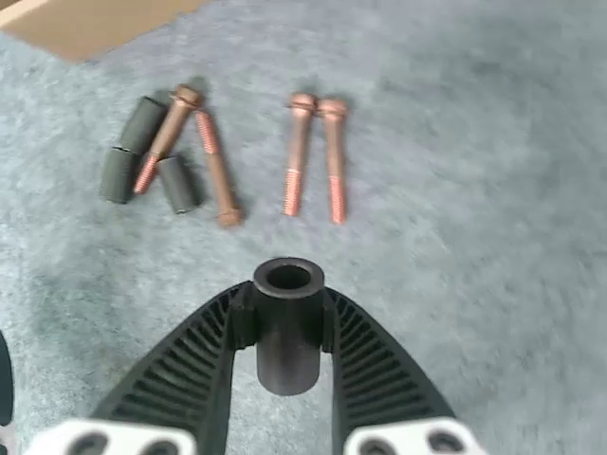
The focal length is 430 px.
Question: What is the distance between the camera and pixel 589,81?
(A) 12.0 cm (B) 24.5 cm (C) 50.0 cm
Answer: B

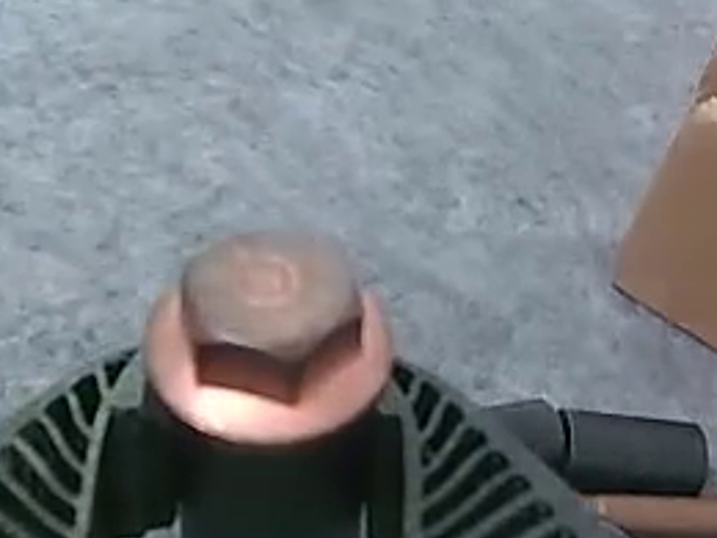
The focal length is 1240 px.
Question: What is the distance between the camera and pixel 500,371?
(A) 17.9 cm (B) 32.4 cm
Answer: B

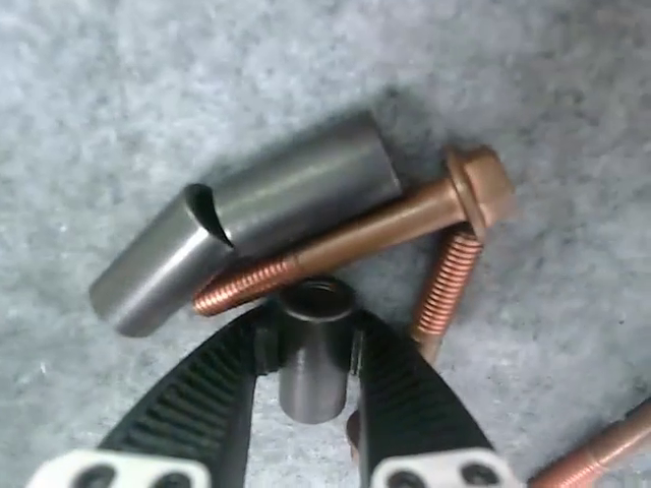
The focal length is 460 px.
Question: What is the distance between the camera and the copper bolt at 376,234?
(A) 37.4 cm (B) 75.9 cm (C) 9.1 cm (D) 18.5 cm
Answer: C

